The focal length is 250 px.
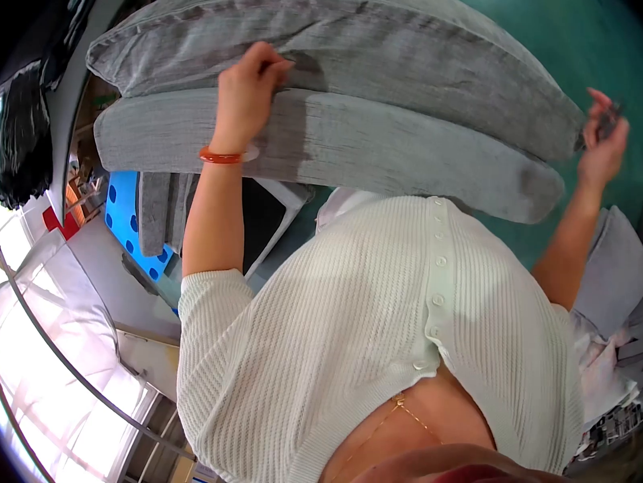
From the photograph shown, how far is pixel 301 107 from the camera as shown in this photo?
26.2cm

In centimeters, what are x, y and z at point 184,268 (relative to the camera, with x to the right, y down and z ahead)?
(-18.1, 3.4, 29.0)

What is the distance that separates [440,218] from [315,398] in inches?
8.79

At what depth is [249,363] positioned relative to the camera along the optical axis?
0.165m

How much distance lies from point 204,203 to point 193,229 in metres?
0.038

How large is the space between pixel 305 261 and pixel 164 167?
277 millimetres

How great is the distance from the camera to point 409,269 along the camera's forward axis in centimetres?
20.2

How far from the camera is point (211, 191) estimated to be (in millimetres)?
253

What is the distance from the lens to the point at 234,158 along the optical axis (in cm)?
24.7

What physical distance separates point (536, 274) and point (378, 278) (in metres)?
0.298

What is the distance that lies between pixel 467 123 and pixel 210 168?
34.1 cm

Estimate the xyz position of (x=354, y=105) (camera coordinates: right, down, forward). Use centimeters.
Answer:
(3.6, -16.0, 25.8)

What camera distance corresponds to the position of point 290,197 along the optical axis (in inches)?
43.76

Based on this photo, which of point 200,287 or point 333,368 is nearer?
point 333,368

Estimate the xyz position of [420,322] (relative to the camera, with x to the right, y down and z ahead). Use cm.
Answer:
(7.6, 6.3, 17.3)

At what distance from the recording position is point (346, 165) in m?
0.315

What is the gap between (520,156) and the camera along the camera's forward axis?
0.276 m

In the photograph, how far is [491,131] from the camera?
0.894ft

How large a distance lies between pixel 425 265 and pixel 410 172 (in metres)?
0.165
